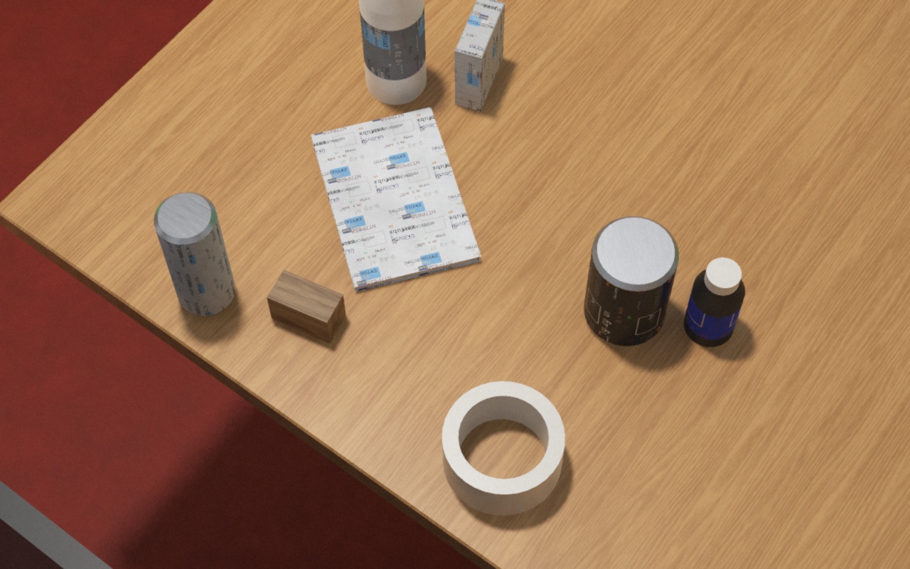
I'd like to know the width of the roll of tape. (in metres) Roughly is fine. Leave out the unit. 0.1
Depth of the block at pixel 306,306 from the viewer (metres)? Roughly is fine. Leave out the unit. 1.4
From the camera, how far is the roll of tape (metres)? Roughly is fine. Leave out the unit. 1.4
